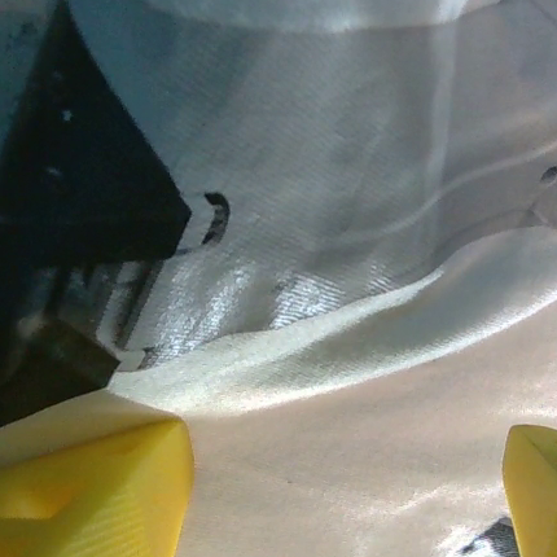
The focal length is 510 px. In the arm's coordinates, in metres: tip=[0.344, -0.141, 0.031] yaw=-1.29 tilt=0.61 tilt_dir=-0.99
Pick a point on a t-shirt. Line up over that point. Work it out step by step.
T-shirt: at (352, 382)
Going straight down, the gripper lands at: (318, 422)
Gap right in the picture ≈ 0.005 m
Gap up in the picture ≈ 0.009 m
Picture right, in the arm's axes = (cos(yaw), sin(yaw)) = (cos(-1.29), sin(-1.29)) = (0.277, -0.961)
Picture up, in the arm's axes = (-sin(yaw), cos(yaw)) = (0.961, 0.277)
Move = gap right * picture right + gap up * picture up = 0.005 * (0.277, -0.961) + 0.009 * (0.961, 0.277) = (0.010, -0.002) m
Target = tip + move = (0.344, -0.141) + (0.010, -0.002) = (0.354, -0.143) m
Length of the move = sqrt(0.010^2 + (-0.002)^2) = 0.010 m
Lined up before the move (within 0.02 m)? 0.010 < 0.02, so yes
